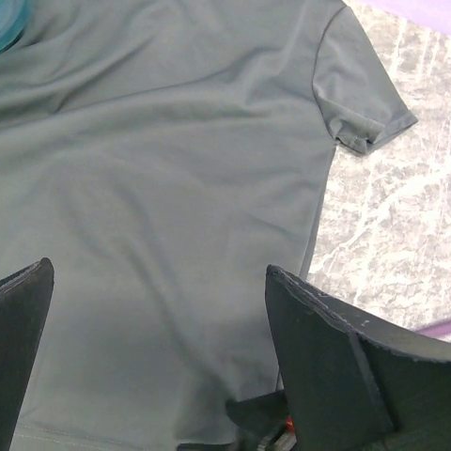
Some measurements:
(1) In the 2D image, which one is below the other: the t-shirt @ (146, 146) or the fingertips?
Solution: The fingertips.
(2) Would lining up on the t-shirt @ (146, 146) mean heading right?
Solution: No.
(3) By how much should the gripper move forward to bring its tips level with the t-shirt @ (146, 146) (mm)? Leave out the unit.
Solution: 204
